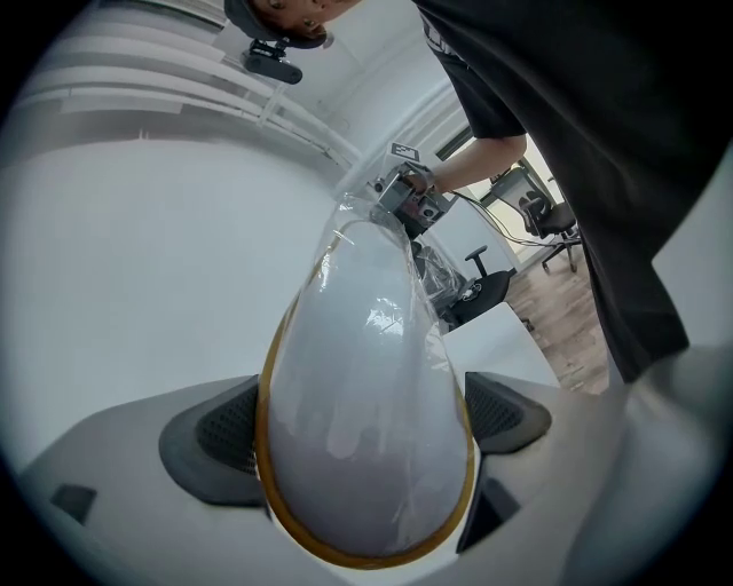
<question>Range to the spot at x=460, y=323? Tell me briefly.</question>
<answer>From the lens, the spot at x=460, y=323 is about 1.24 metres away.</answer>
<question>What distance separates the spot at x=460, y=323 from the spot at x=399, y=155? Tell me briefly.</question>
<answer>The 3D distance between the spot at x=460, y=323 and the spot at x=399, y=155 comes to 1.30 metres.</answer>
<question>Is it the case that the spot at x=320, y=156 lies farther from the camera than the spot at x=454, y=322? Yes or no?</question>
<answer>Yes</answer>
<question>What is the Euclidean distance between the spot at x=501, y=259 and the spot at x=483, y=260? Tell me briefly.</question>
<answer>The Euclidean distance from the spot at x=501, y=259 to the spot at x=483, y=260 measures 0.22 metres.</answer>
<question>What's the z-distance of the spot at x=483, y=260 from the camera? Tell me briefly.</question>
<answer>The spot at x=483, y=260 has a depth from the camera of 1.76 metres.</answer>
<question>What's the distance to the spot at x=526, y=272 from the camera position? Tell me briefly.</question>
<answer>From the lens, the spot at x=526, y=272 is about 1.55 metres away.</answer>
